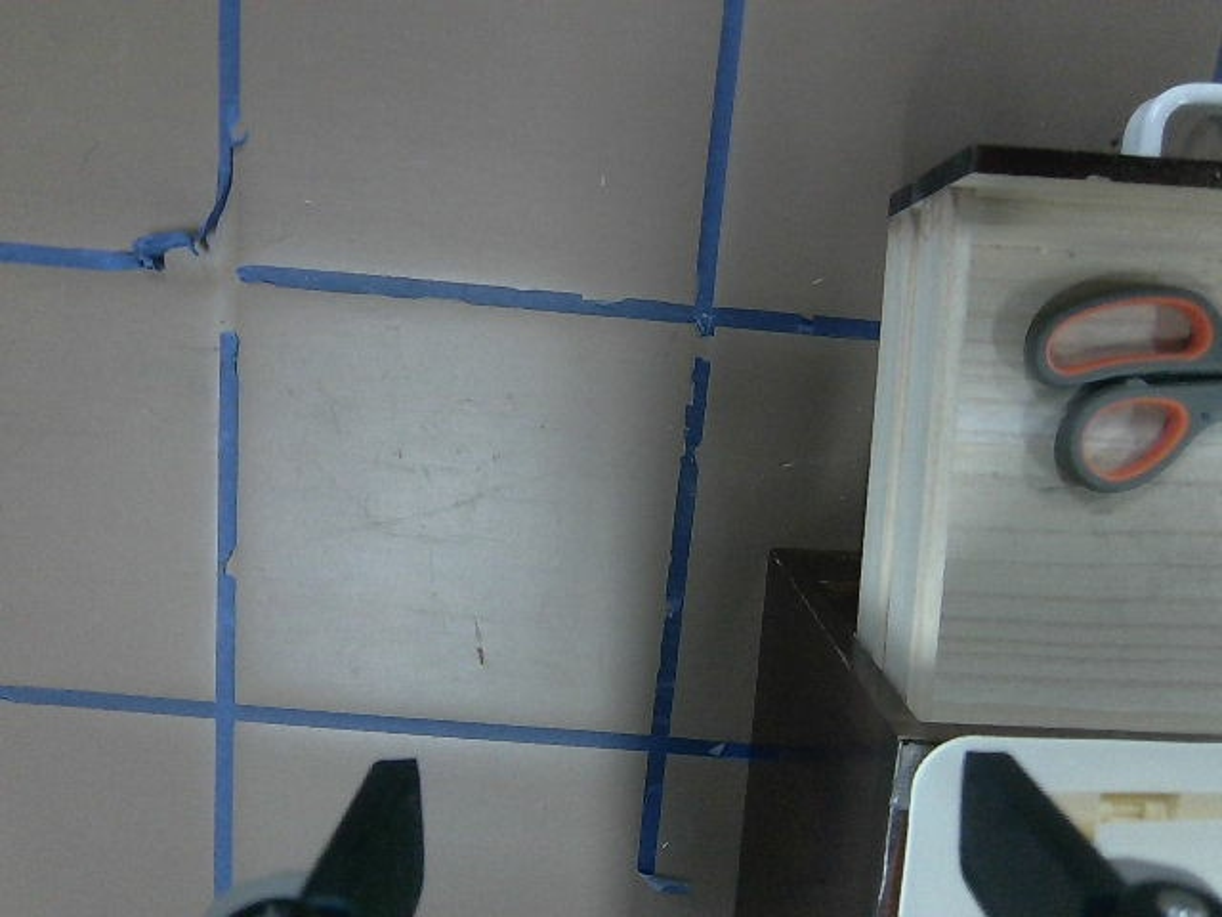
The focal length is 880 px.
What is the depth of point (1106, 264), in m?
0.34
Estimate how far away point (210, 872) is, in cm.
50.6
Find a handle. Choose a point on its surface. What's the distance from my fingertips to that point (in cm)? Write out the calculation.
Where the fingertips would meet: pixel (684, 778), depth ≈ 16.0 cm
Handle: pixel (1121, 430), depth ≈ 34.6 cm
Ahead = object depth - fingertip depth = 34.6 - 16.0 = 18.6 cm
Right of the fingertips ≈ 18.5 cm
Down from the fingertips ≈ -6.9 cm
Distance = √(ahead² + right² + down²) = √(18.6² + 18.5² + (-6.9)²) = 27.1 cm
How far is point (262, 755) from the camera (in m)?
0.49
